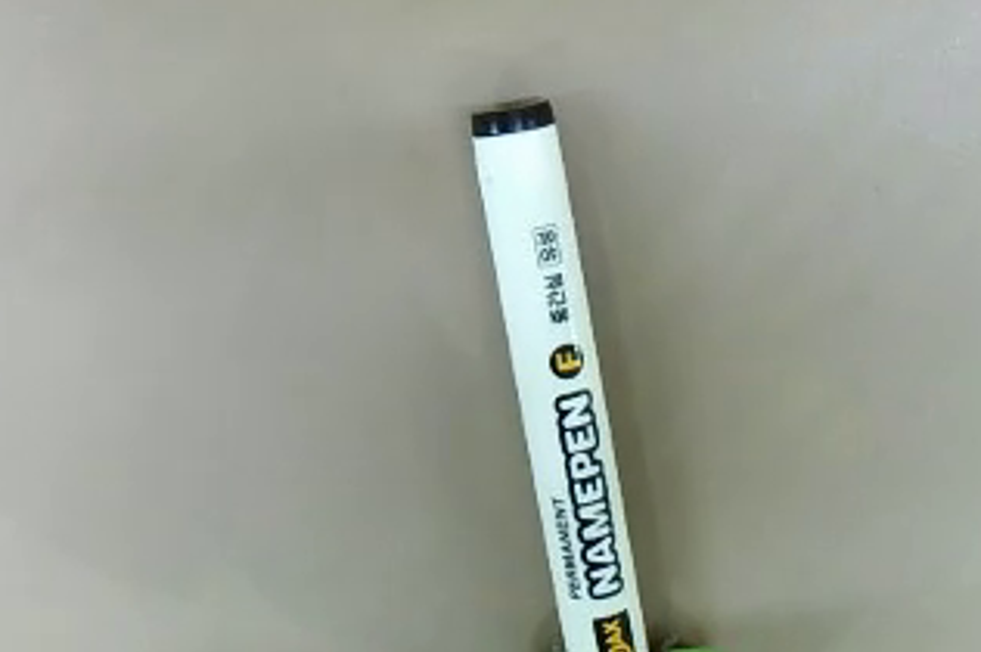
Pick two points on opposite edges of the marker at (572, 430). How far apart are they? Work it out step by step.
Physical size ≈ 1.1 cm
Endpoints: (525, 439), (610, 423)
Size in pixels = √((610 - 525)² + (439 - 423)²) = 86 px
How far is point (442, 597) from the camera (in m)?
0.155
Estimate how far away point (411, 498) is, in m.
0.150
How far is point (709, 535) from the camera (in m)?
0.150
